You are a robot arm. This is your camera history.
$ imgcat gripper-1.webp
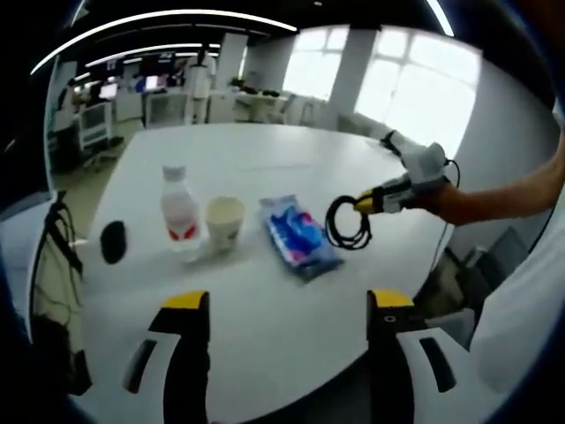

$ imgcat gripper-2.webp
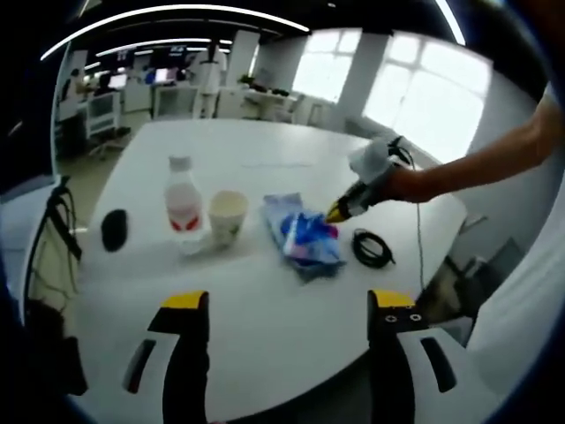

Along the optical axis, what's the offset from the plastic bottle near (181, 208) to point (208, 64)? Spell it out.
one hundred sixty centimetres
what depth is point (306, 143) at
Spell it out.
ninety-three centimetres
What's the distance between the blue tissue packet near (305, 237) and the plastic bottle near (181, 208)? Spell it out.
twenty-three centimetres
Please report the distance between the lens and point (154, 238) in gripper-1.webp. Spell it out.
thirty centimetres
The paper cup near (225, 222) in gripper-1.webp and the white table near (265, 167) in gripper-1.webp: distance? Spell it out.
thirty-nine centimetres
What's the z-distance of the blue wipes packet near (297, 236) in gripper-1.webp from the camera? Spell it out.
thirty-six centimetres
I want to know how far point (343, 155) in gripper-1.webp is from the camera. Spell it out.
ninety-six centimetres
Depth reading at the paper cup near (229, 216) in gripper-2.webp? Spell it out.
twenty-seven centimetres
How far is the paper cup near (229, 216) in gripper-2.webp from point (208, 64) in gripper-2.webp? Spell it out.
two hundred seventy-seven centimetres
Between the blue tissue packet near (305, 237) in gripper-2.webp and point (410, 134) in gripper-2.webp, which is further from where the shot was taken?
point (410, 134) in gripper-2.webp
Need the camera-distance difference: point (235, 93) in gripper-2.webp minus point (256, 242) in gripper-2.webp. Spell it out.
two hundred thirty-three centimetres
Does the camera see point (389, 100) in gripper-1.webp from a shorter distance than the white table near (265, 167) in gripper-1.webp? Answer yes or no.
no
